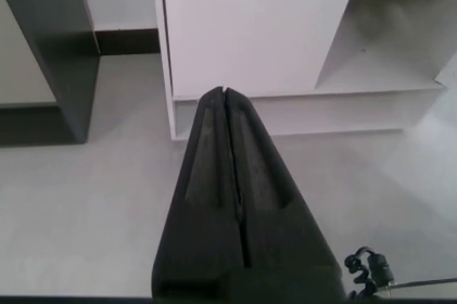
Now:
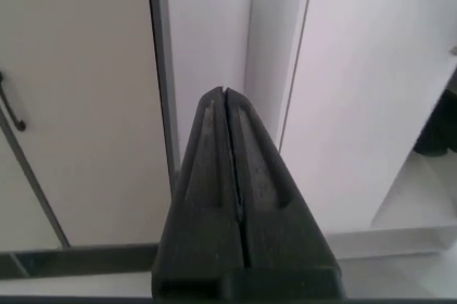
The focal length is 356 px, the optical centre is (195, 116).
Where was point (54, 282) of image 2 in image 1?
out of view
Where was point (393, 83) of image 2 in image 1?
out of view
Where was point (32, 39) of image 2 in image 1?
out of view
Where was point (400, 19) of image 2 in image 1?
out of view
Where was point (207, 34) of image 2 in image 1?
out of view
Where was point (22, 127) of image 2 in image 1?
out of view
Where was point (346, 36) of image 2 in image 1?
out of view
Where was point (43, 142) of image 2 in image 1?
out of view
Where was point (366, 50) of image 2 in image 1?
out of view
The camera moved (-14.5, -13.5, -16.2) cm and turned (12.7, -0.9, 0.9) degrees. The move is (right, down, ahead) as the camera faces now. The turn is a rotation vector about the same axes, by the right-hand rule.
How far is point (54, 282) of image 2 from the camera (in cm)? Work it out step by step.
Same point in image 1: out of view, so can't triangulate
Depth ≈ 69.5 cm
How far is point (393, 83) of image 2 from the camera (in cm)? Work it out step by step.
Same point in image 1: out of view, so can't triangulate
Depth ≈ 42.1 cm
